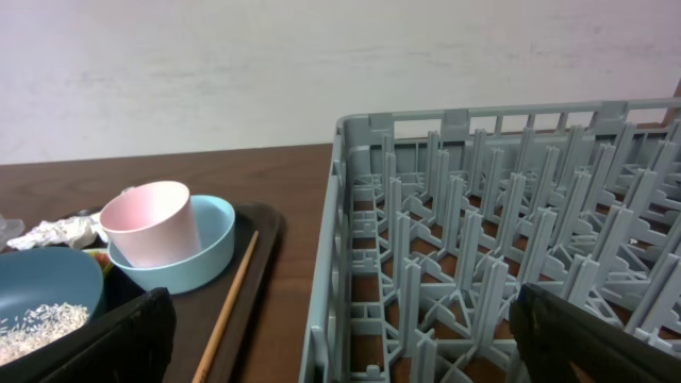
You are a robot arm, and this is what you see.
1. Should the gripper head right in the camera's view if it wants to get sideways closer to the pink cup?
no
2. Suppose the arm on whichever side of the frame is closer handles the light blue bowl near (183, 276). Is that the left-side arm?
yes
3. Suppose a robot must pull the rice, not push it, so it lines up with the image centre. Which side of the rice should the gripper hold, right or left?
right
